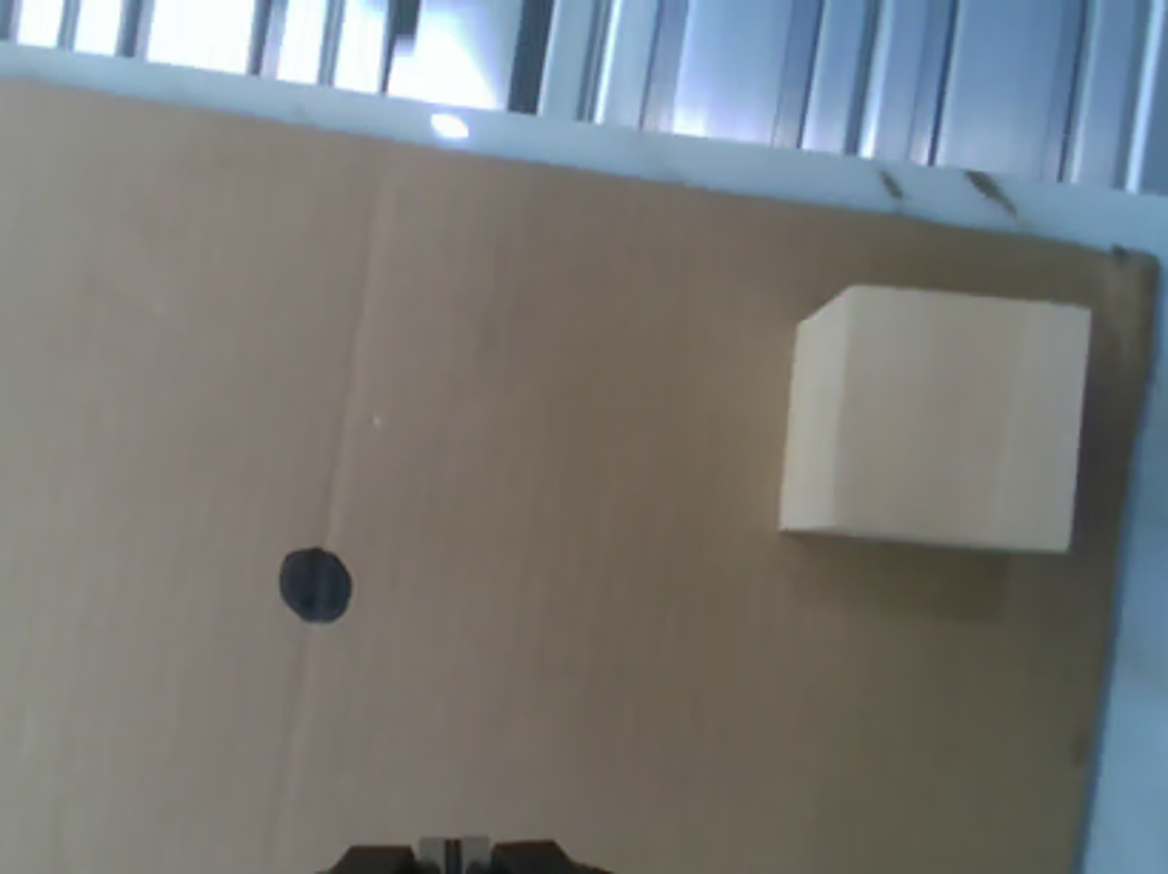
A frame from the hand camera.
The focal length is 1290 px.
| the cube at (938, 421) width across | 3.0 in. |
